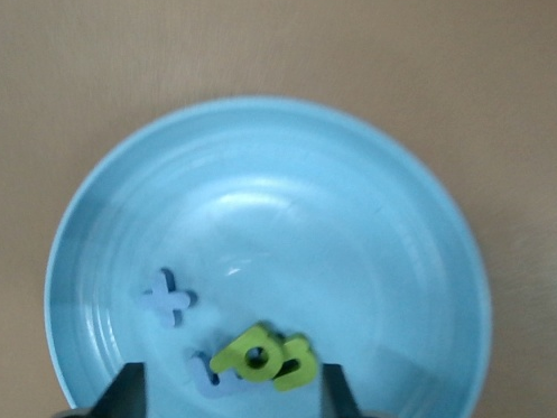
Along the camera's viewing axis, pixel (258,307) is 212 mm out.
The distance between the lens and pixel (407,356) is 203 mm.
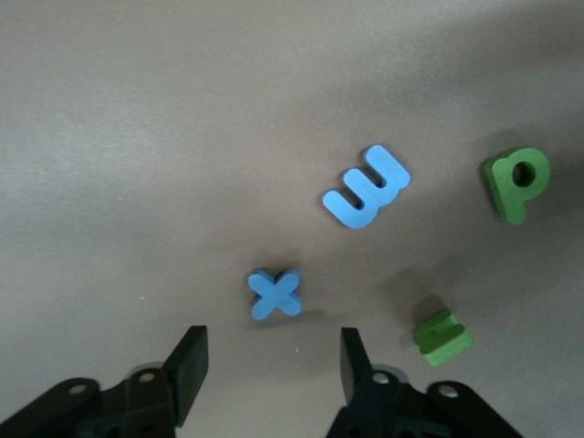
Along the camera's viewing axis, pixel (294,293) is 176 mm out.
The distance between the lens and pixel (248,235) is 171 mm.
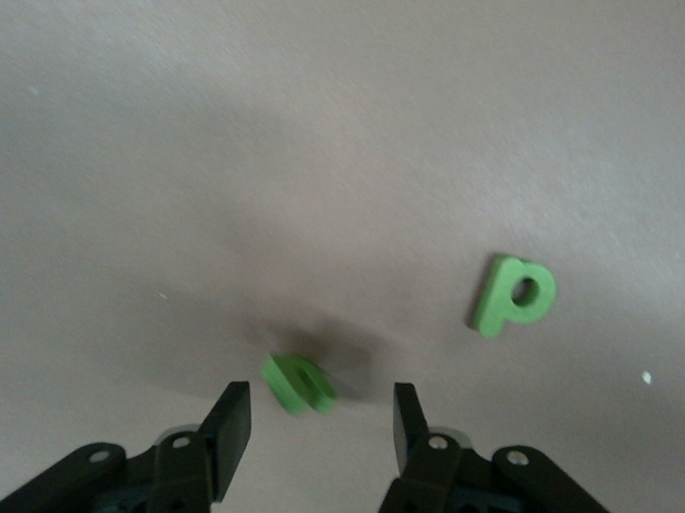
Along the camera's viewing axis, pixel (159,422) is 174 mm out.
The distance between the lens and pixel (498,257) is 162 mm.
